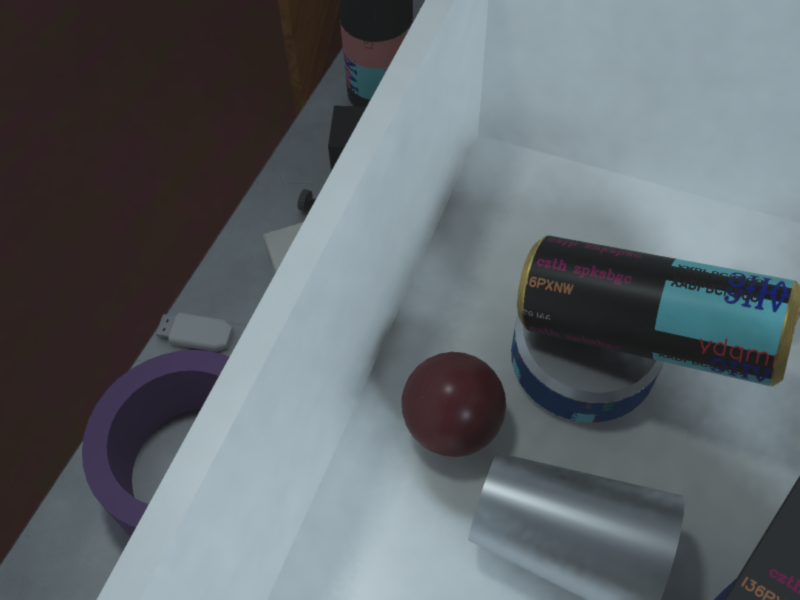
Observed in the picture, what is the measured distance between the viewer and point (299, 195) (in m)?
0.611

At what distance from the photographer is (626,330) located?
45.3cm

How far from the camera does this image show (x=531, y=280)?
0.469m

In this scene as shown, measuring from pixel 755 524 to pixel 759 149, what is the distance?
22.2 centimetres

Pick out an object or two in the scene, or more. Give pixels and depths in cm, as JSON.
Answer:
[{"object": "plug", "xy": [195, 331], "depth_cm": 54.8}, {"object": "cup", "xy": [579, 528], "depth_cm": 42.4}]

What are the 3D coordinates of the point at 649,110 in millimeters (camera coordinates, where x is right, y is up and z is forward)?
(153, 116, 557)

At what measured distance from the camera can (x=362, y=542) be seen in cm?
48.3

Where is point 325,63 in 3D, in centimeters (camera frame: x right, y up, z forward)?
(-12.6, 39.9, 153.2)

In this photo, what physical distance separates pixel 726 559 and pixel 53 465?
924mm

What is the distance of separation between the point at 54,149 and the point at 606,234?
1.113 metres

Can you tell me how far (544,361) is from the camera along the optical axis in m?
0.499

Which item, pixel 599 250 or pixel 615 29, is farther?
pixel 615 29

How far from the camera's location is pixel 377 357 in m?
0.542

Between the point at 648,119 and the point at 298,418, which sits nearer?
the point at 298,418

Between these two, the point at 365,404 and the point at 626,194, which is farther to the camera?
the point at 626,194

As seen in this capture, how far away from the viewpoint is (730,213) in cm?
59.2

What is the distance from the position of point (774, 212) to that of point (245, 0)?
124.9cm

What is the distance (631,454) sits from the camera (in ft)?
1.661
